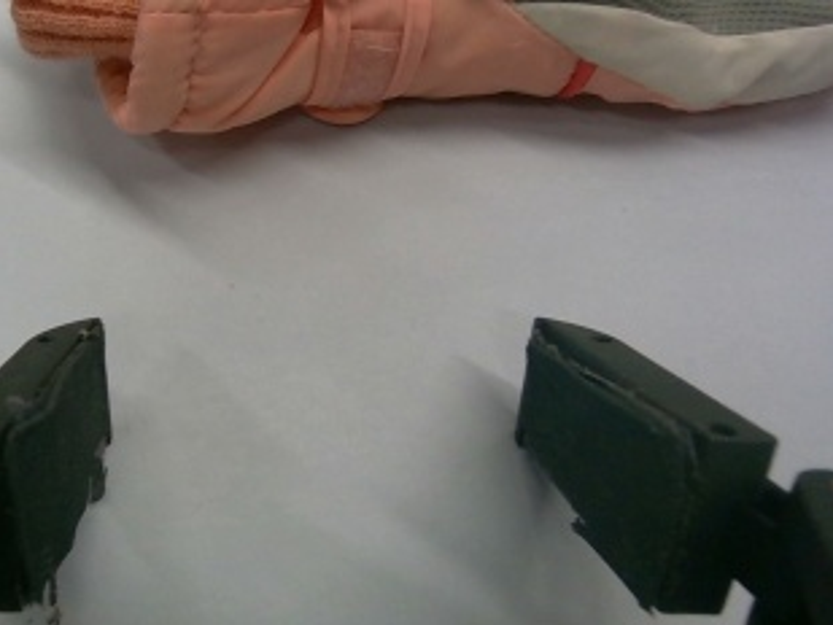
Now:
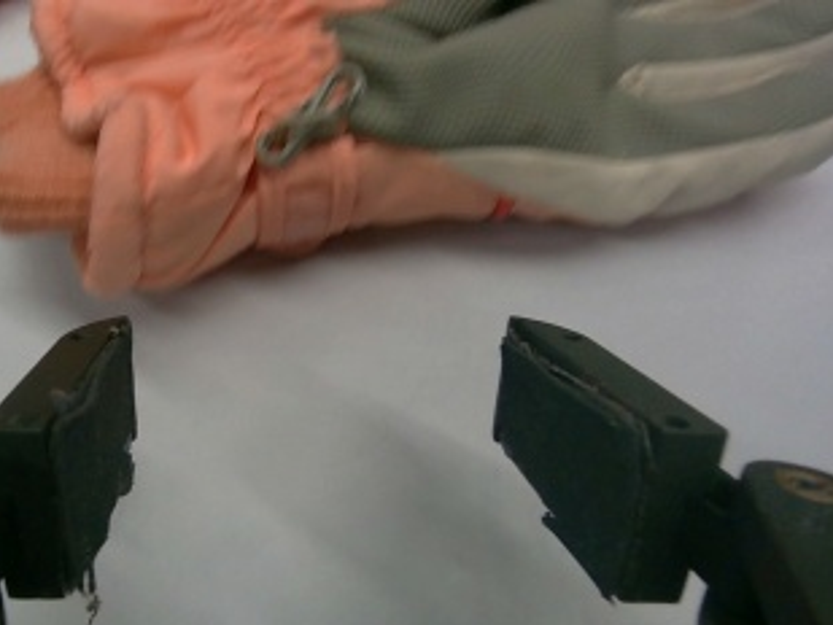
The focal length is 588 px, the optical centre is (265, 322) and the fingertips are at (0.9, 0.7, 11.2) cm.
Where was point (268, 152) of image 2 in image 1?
out of view
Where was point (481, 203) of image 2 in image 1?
[558, 67]
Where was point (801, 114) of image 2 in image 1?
out of view
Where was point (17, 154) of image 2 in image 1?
out of view
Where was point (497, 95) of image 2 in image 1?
out of view
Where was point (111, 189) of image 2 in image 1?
out of view
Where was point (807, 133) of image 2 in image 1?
out of view
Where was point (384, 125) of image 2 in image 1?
out of view
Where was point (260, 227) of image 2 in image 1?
[317, 71]
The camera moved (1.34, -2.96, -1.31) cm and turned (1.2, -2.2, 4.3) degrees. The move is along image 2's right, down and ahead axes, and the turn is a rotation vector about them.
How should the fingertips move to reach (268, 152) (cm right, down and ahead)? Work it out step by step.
Match in image 1: out of view, so can't triangulate
Depth ≈ 12.8 cm
Right of the camera = (x − centre x) × depth ÷ focal length = (268 − 265) × 12.8 ÷ 588 = 0.1 cm
Down from the camera = (y − centre y) × depth ÷ focal length = (152 − 322) × 12.8 ÷ 588 = -3.7 cm
Offset = (right, down, depth) − fingertips = (0.1, -3.7, 12.8) − (0.9, 0.7, 11.2) = (-0.8, -4.4, 1.6) cm
Would the fingertips close on that exact spot? no
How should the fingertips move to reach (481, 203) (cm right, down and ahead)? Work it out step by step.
Match in image 1: (558, 67)
Lens distortion: small
Without the rotation = (558, 67) rotated by (-1.2, 2.2, -4.3) degrees = (564, 54)
Disparity in y = 54 − 203 = -149 px
Pixels from centre = 54 − 322 = -268 px
Depth = (focal length × move down − pixels from centre × move ahead) ÷ disparity = (588 × (-2.96) − (-268) × (-1.31)) ÷ (-149) = (-1740.48 − 351.08) ÷ (-149) = -2091.56 ÷ (-149) = 14.0 cm
Right of the camera = (x − centre x) × depth ÷ focal length = (481 − 265) × 14.0 ÷ 588 = 5.1 cm
Down from the camera = (y − centre y) × depth ÷ focal length = (203 − 322) × 14.0 ÷ 588 = -2.8 cm
Offset = (right, down, depth) − fingertips = (5.1, -2.8, 14.0) − (0.9, 0.7, 11.2) = (4.2, -3.5, 2.8) cm
Would the fingertips close on that exact spot? no
